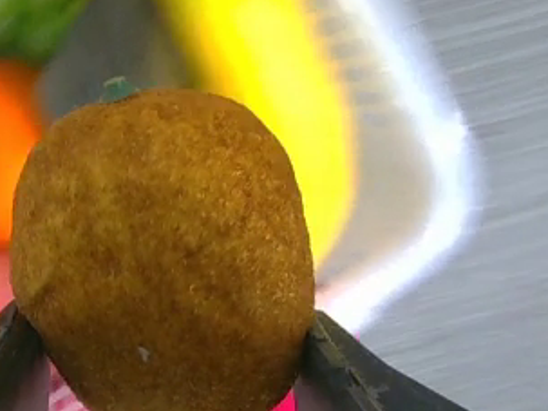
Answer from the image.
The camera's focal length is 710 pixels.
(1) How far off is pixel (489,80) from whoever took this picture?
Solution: Roughly 15.0 inches.
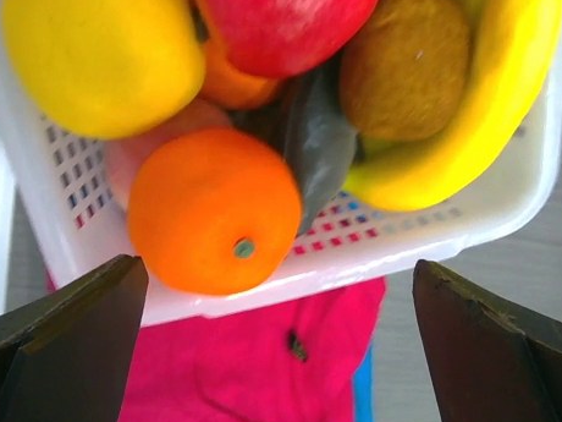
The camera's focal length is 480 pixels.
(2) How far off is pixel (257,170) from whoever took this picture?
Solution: Roughly 7.7 inches.
